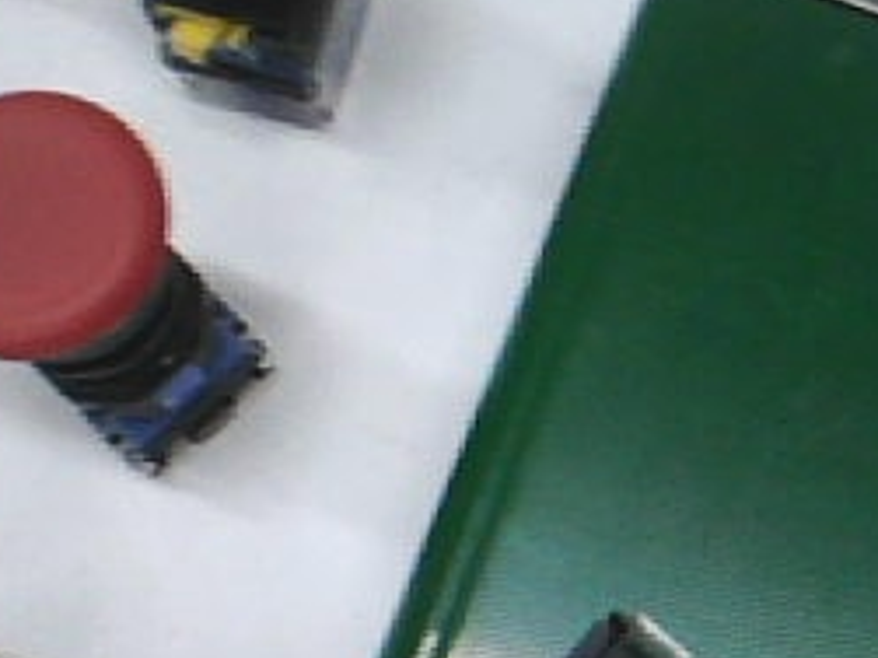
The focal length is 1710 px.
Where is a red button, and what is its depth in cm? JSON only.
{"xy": [33, 204], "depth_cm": 23.4}
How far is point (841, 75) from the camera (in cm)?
24.6
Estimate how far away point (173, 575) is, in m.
0.300
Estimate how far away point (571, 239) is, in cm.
24.4
